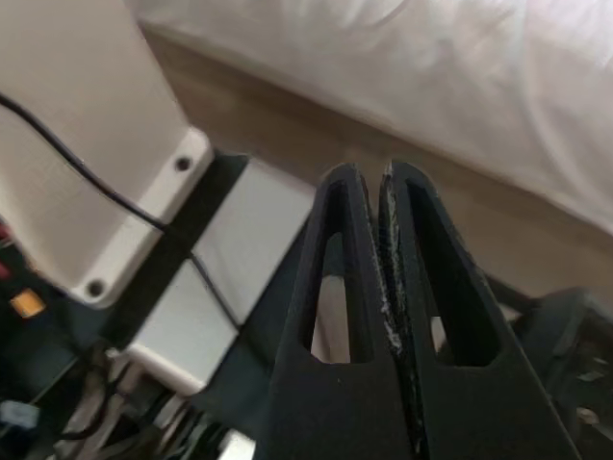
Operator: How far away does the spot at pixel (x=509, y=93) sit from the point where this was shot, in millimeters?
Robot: ~566 millimeters
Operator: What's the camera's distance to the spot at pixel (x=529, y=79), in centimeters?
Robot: ~54.2 centimeters
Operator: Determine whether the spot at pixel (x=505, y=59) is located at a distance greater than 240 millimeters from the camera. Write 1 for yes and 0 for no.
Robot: 1
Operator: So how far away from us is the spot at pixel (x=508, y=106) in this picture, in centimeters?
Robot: ~57.7 centimeters
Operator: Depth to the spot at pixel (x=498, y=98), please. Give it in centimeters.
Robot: ~57.7 centimeters
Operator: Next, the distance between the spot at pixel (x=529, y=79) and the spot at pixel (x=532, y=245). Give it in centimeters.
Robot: ~51.3 centimeters
